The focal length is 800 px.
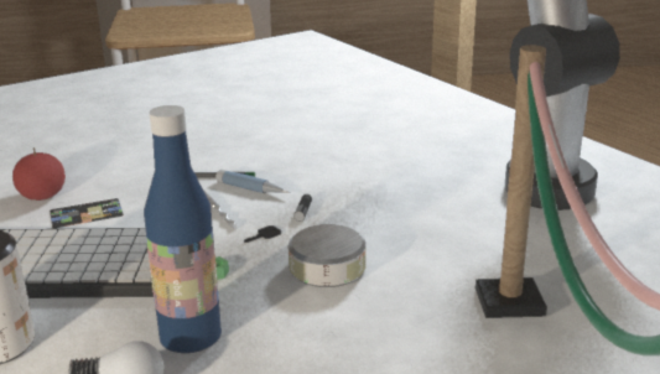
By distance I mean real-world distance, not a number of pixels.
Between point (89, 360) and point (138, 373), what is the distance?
4.8 cm

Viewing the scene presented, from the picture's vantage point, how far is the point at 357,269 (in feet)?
2.81

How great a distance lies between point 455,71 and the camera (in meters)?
2.16

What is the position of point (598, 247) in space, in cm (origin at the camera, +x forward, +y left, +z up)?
(54.9, -18.4, -4.1)

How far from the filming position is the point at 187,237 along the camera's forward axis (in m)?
0.71

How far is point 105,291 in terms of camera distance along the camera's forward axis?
2.750 feet

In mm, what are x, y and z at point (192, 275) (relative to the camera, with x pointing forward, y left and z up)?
(723, 123, -79)

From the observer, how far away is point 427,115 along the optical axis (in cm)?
131.1

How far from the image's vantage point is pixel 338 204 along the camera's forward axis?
40.46 inches

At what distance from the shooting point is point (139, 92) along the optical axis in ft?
4.72

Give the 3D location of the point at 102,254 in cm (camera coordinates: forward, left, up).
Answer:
(89.1, 25.2, -7.5)

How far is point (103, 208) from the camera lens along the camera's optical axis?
1026mm

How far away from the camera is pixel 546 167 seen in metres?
0.69
